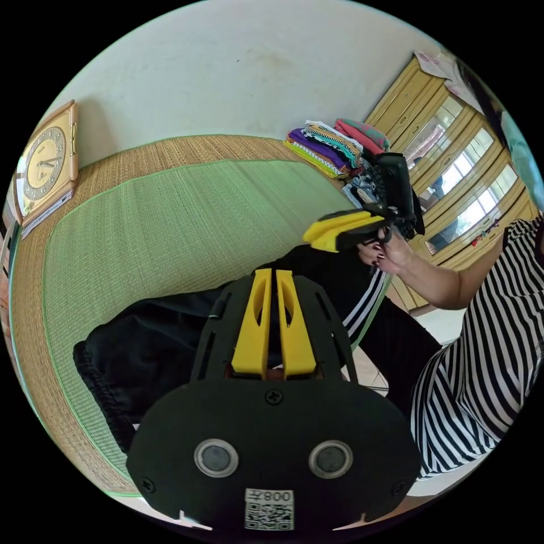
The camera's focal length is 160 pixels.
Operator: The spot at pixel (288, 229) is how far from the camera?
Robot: 16.7 inches
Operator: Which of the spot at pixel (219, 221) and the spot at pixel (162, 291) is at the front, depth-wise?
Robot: the spot at pixel (162, 291)
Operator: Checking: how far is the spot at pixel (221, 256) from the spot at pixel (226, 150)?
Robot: 20.1 inches
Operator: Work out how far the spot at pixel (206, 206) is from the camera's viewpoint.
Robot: 14.0 inches
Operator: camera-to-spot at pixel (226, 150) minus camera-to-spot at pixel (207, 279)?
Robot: 8.5 inches
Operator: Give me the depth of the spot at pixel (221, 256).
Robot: 12.5 inches
